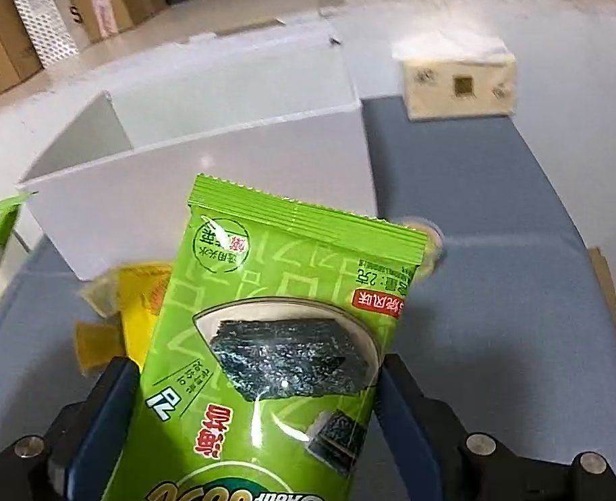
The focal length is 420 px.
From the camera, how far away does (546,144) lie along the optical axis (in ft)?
1.78

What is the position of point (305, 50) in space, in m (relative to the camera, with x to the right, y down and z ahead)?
(0.003, -0.210, 0.402)

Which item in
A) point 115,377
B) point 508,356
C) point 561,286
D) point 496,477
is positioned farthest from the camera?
point 561,286

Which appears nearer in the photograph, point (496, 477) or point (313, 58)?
point (496, 477)

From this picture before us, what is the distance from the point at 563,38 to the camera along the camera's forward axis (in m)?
0.43

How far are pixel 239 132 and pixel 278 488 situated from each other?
216 mm

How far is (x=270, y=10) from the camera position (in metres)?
0.52

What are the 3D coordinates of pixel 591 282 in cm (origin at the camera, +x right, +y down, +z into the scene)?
(21.4, 2.3, 25.8)

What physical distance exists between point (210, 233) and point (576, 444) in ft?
0.75

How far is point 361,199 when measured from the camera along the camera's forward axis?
0.29 m

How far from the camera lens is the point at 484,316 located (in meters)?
0.26

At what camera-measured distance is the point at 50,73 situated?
2.135 feet

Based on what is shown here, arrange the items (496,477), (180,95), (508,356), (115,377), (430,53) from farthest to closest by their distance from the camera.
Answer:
(180,95) > (430,53) > (508,356) > (115,377) > (496,477)

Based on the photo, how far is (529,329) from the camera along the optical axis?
9.67 inches

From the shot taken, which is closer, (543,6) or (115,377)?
(115,377)

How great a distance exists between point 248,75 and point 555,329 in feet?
1.24

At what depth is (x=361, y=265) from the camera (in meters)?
0.11

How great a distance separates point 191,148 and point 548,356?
0.885 feet

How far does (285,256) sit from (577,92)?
0.59 meters

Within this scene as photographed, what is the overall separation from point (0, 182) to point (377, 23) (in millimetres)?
772

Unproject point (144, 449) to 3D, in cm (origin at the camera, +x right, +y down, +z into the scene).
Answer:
(-3.9, 4.9, 8.8)

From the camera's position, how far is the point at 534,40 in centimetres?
44.1

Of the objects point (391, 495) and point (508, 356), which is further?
point (508, 356)
